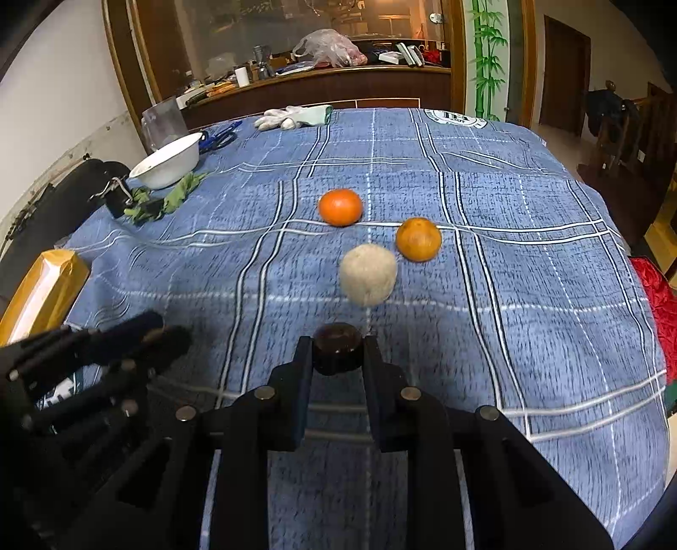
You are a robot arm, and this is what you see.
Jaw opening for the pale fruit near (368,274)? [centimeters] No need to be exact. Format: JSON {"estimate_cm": 3}
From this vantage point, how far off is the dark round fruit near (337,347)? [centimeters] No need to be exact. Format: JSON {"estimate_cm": 11}
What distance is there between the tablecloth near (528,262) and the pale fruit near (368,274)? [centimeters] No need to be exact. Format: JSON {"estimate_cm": 13}
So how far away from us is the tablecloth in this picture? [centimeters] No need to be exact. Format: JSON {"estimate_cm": 16}
